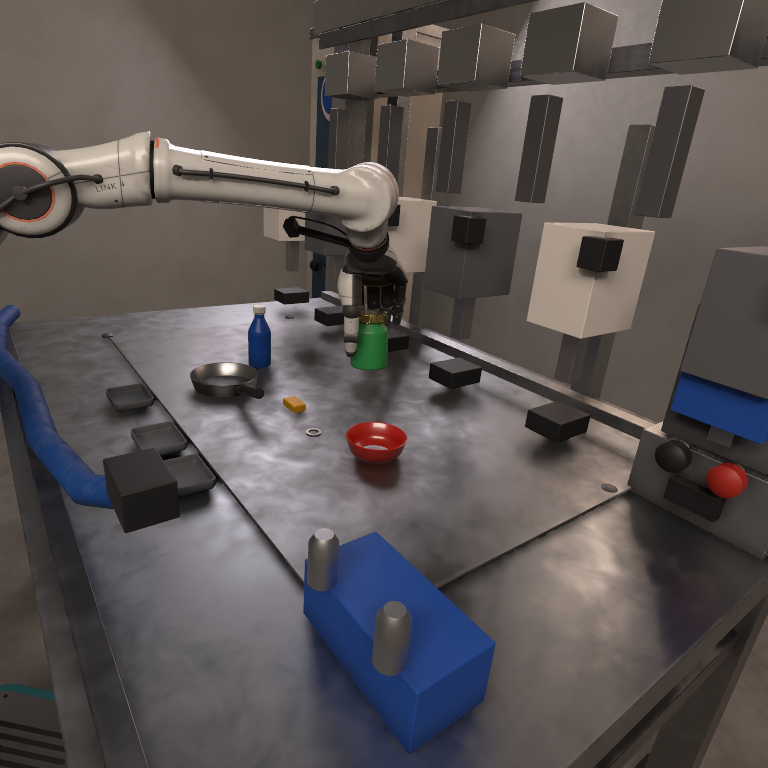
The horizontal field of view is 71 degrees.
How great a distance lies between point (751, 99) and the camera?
2471mm

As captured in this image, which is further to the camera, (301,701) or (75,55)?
(75,55)

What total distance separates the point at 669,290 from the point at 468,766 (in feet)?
9.701

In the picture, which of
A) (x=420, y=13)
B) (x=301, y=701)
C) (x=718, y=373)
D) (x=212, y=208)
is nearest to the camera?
(x=301, y=701)

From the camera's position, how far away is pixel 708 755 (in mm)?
1393

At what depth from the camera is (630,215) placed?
114.0cm

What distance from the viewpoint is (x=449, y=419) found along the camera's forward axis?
1.149 meters

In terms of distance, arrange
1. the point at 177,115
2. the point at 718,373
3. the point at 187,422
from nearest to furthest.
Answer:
the point at 718,373 < the point at 187,422 < the point at 177,115

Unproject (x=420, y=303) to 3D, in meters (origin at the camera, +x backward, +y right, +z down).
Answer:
(-1.733, 0.118, -0.260)

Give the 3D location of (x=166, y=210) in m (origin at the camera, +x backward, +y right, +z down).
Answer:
(-3.691, -1.498, -1.195)

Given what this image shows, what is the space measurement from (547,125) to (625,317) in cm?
48.5

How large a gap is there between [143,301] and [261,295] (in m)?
0.898

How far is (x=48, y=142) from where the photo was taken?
125.15 inches

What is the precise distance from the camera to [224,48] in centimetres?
356.3

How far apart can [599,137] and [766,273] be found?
2.807 meters

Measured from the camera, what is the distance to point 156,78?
339.2cm

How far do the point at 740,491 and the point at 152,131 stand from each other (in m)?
3.824

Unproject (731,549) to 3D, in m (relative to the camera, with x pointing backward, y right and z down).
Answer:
(-0.815, 0.528, 0.252)

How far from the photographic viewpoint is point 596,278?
0.886m

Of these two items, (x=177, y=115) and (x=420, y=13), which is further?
(x=177, y=115)

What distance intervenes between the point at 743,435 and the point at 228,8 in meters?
4.023

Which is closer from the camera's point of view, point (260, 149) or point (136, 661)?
point (136, 661)

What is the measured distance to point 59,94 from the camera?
10.279 feet
